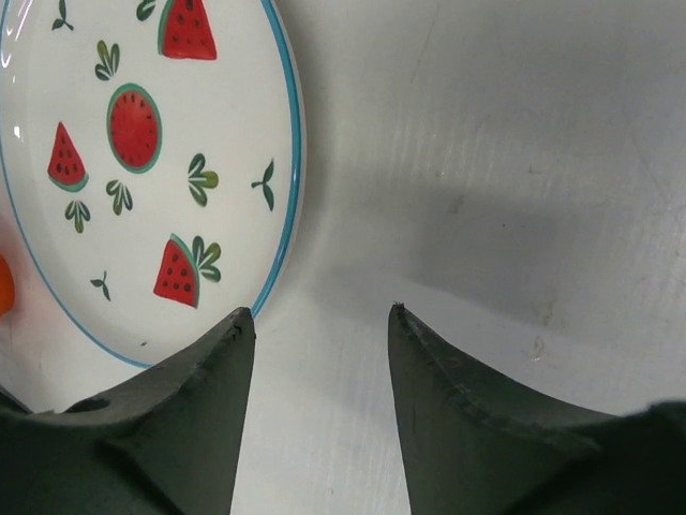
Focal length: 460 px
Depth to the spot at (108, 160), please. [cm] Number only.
24
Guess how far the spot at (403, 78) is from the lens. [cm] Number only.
15
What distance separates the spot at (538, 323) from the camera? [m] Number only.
0.15
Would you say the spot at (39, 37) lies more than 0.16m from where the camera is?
Yes.
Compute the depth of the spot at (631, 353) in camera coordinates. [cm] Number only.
14
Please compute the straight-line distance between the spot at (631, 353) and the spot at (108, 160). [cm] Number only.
24
